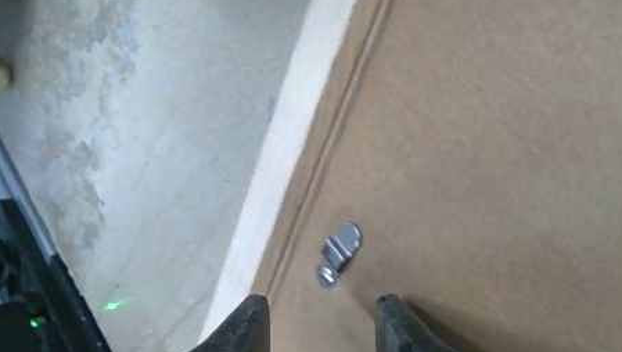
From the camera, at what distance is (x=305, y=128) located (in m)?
0.174

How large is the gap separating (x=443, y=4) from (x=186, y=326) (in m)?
0.171

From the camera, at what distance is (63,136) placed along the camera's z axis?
32.6 centimetres

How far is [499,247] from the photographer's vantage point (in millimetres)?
128

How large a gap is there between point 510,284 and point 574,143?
0.033 metres

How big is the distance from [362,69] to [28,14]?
0.259 m

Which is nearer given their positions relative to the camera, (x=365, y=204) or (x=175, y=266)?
(x=365, y=204)

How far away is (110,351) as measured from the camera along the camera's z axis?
31.0 cm

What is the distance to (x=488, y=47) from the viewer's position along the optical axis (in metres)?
0.128

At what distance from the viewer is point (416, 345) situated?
0.102 meters

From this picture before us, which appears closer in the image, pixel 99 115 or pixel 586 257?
pixel 586 257

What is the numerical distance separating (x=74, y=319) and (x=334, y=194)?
0.226 m

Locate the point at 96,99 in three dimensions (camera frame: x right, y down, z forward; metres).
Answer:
(-0.100, -0.035, 0.290)

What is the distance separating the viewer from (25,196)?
0.379 meters

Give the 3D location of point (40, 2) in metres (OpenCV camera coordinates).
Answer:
(-0.140, -0.089, 0.328)

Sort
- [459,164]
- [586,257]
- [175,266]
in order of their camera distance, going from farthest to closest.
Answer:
1. [175,266]
2. [459,164]
3. [586,257]

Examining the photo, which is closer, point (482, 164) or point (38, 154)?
point (482, 164)

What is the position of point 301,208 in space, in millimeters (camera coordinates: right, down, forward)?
(-3, 10, 176)

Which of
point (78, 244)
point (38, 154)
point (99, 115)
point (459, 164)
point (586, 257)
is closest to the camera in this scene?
point (586, 257)

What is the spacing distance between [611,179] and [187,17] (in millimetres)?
163

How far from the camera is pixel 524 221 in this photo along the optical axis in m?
0.123

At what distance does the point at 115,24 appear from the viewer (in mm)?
268
